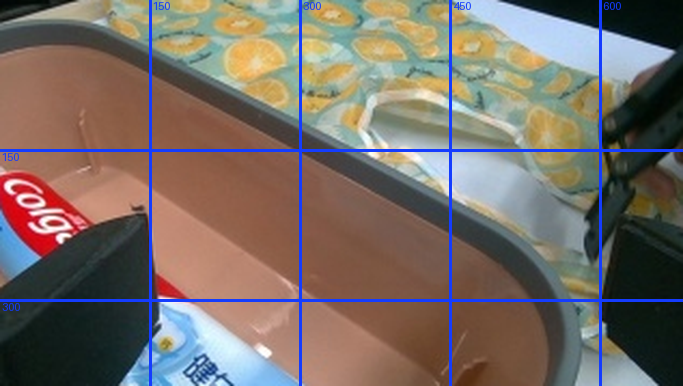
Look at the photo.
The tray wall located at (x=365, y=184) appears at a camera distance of 17.4 cm.
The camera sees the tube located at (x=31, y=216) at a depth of 19.6 cm.
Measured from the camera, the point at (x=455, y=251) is 16.3 cm away.
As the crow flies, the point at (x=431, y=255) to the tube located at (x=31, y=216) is 16.7 cm.
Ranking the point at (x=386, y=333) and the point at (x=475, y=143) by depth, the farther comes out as the point at (x=475, y=143).
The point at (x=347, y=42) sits 40.9 cm from the camera.
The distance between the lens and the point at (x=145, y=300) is 8.2 cm.
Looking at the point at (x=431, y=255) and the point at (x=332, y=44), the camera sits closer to the point at (x=431, y=255).
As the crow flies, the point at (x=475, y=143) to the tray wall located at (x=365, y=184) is 18.9 cm.
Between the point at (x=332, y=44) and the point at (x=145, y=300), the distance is 35.3 cm.
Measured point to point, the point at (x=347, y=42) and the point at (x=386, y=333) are 27.9 cm apart.
